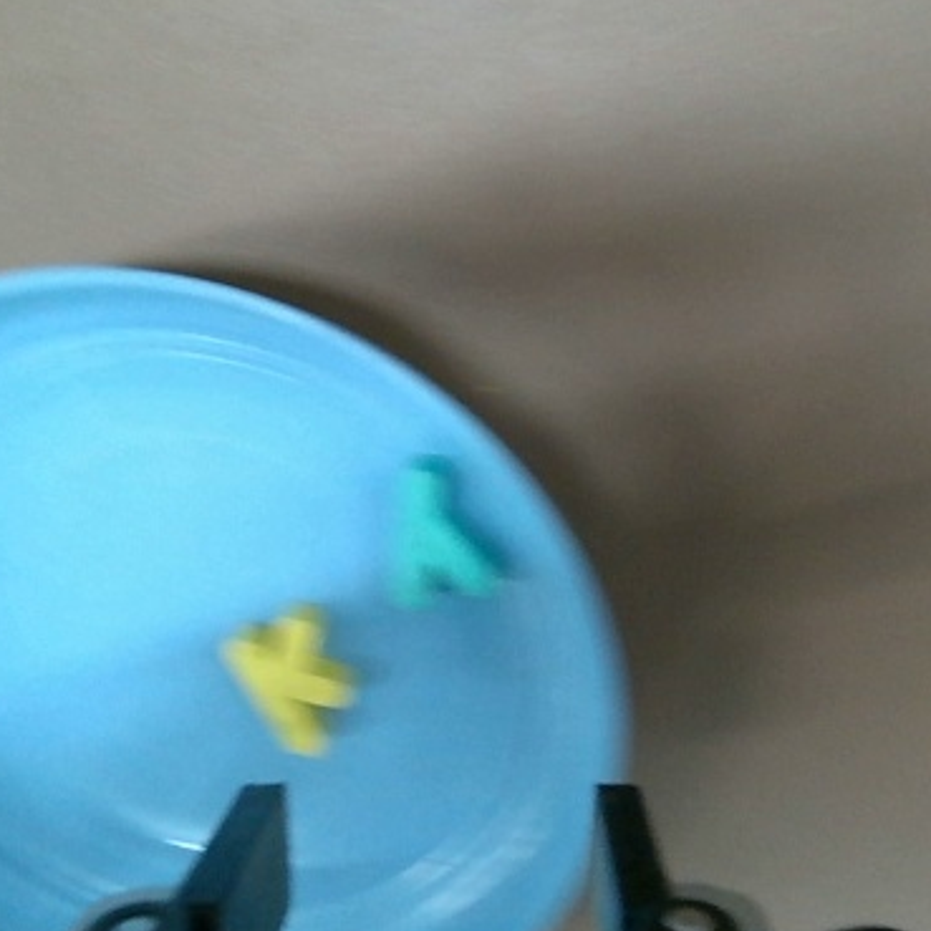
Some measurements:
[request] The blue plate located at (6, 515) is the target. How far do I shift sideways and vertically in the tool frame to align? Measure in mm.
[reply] Go 101 mm to the left and 46 mm up.
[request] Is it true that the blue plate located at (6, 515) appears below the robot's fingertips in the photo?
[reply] No.
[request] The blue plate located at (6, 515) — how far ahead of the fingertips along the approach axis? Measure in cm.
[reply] About 5.9 cm.
